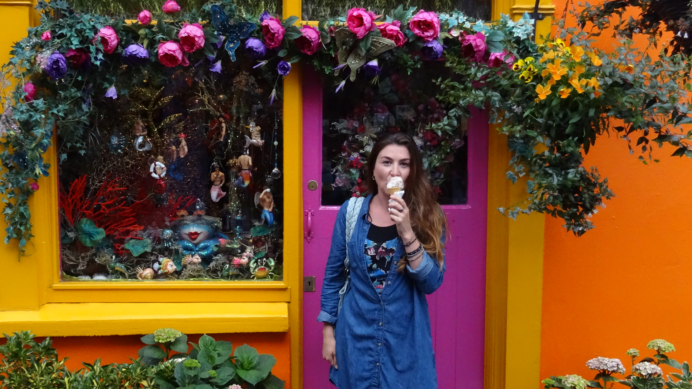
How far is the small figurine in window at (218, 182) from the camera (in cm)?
366.6
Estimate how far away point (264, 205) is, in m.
3.658
